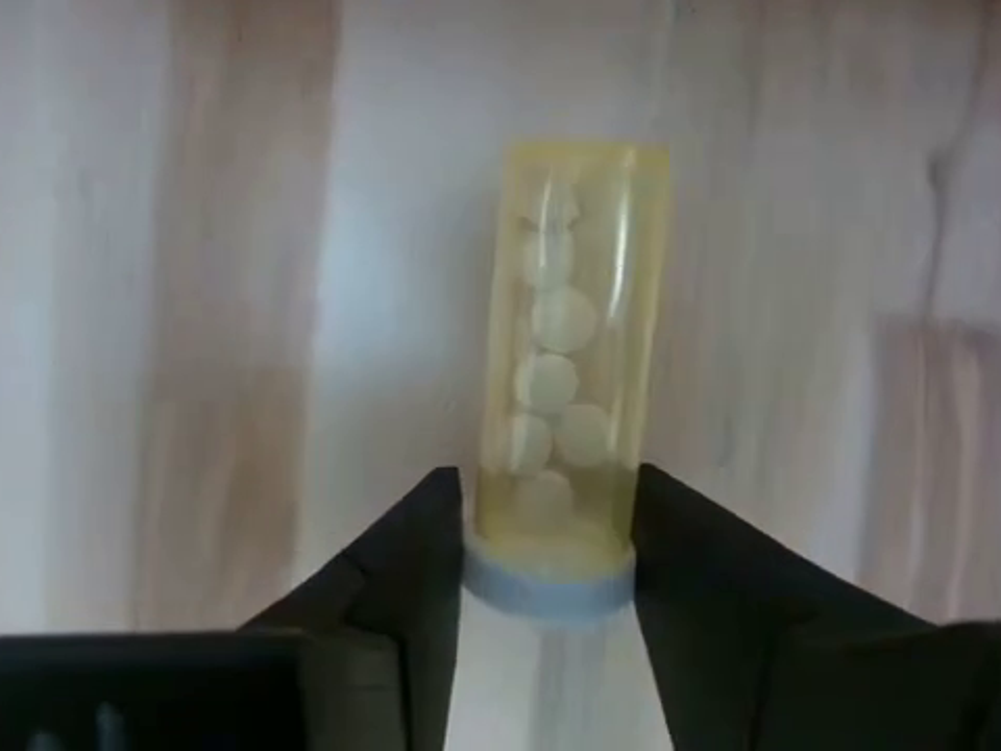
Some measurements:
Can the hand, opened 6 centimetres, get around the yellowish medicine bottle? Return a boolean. true
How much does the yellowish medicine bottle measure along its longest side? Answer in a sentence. The span of the yellowish medicine bottle along its longest direction is 6.5 centimetres.
